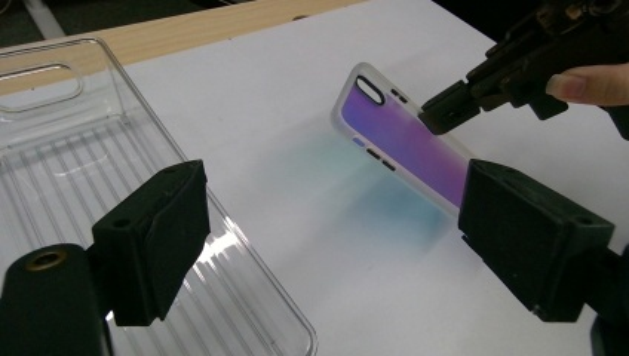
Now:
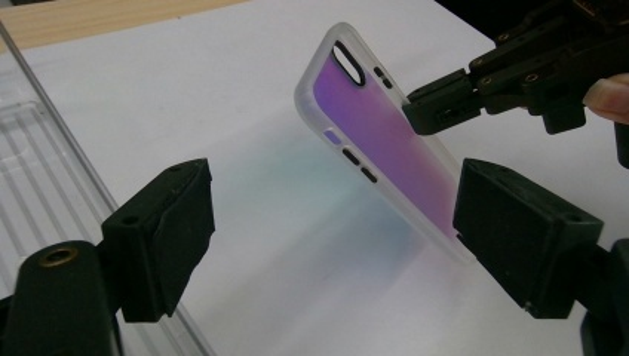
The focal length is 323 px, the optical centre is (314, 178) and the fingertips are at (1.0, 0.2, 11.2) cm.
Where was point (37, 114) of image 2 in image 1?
[122, 125]
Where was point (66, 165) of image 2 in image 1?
[133, 169]
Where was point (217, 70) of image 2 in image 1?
[264, 84]
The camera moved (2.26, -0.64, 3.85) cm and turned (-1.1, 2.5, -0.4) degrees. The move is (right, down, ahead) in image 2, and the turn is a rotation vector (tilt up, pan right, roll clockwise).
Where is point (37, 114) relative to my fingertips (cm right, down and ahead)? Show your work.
In image 1: (122, 125)
Lens distortion: small
Without the rotation = (122, 125) rotated by (1.1, -2.5, 0.4) degrees = (102, 116)
Disparity in x = 102 - 37 = 65 px
Pixels from centre = 102 - 314 = -212 px
Depth = (focal length * move right - pixels from centre * move ahead) / disparity = (323 * 2.26 - (-212) * 3.85) / 65 = (729.98 - (-816.2)) / 65 = 1546.18 / 65 = 23.8 cm
Right of the camera ≈ -20.6 cm
Down from the camera ≈ -4.7 cm
From the fingertips = (right, down, depth) - fingertips = (-20.6, -4.7, 23.8) - (1.0, 0.2, 11.2) = (-21.6, -4.9, 12.6) cm
Would closing now pinch that exact spot? no
